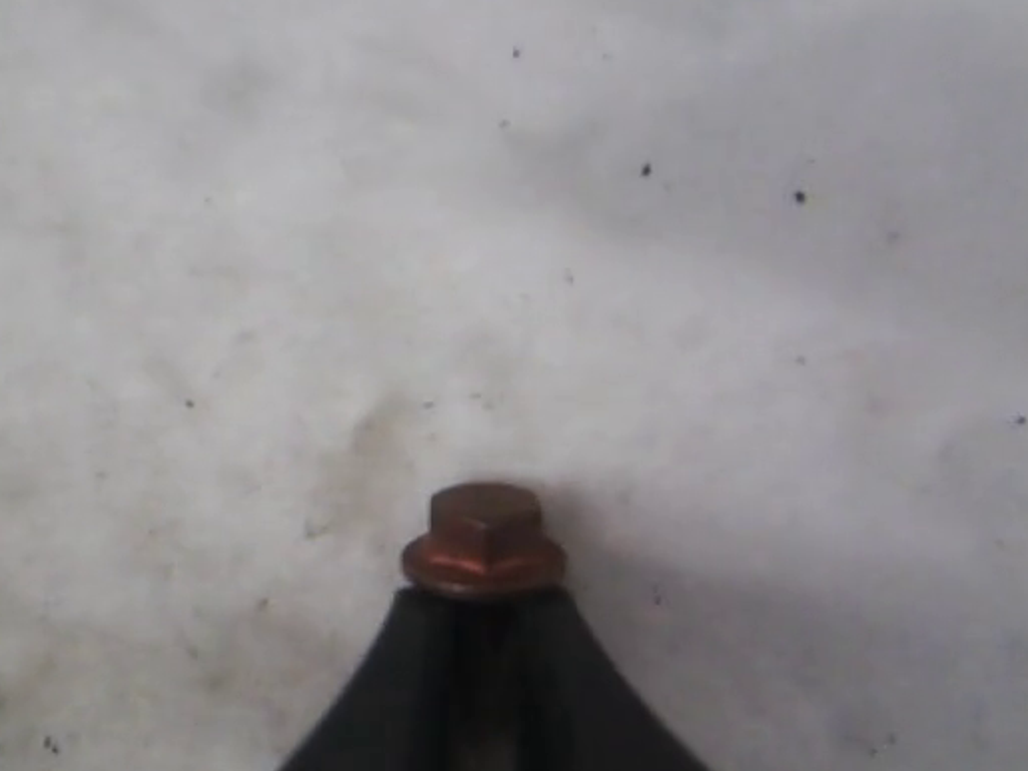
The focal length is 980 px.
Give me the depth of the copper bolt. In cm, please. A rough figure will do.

Roughly 11 cm.

